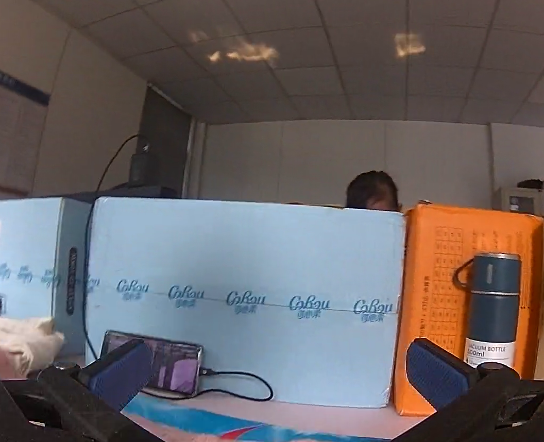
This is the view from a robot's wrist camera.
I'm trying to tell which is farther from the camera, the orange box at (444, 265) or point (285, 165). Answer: Point (285, 165).
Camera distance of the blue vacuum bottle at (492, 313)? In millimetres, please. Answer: 417 millimetres.
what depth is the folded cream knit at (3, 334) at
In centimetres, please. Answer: 49.3 centimetres.
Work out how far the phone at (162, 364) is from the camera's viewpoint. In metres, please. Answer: 0.528 metres.
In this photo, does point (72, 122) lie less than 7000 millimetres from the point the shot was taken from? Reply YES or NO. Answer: YES.
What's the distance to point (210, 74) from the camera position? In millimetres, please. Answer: 3615 millimetres.
